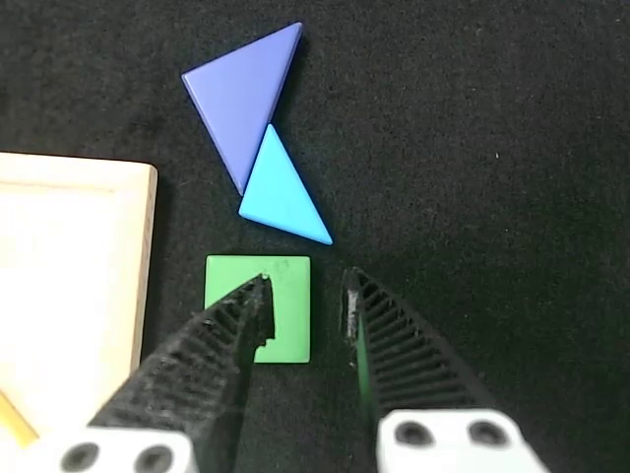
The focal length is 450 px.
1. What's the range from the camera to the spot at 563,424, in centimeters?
16.1 cm
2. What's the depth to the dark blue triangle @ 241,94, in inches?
6.4 in
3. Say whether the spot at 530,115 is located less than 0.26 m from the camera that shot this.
Yes
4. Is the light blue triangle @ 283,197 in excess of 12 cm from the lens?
Yes
